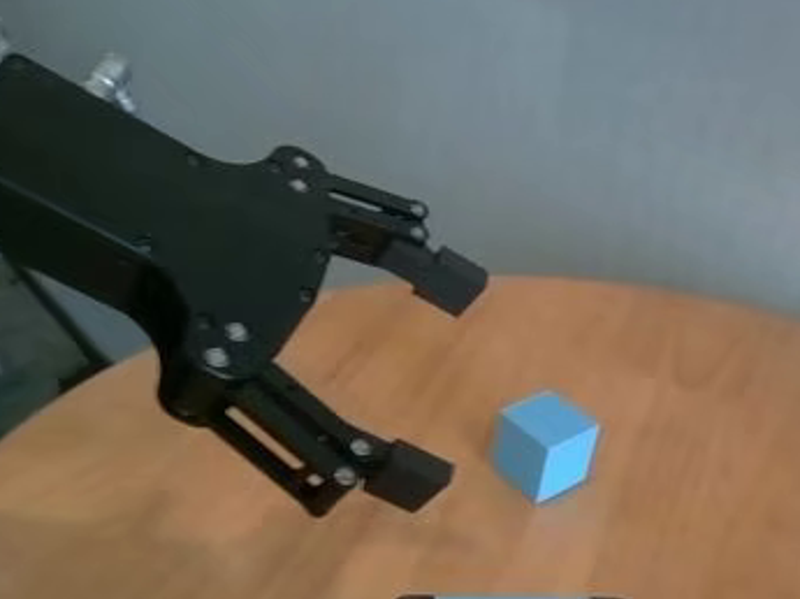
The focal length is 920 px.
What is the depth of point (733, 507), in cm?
39.8
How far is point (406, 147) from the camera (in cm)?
83.2
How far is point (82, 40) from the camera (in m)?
1.32
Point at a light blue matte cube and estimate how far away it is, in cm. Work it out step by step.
Position in the image: (548, 437)
Opposite edges: (501, 413), (584, 475)
Apparent size = √((584 − 501)² + (475 − 413)²) = 104 px
Actual size ≈ 4.6 cm
Depth = focal length × actual size / apparent size = 920 × 4.6 / 104 = 40.7 cm
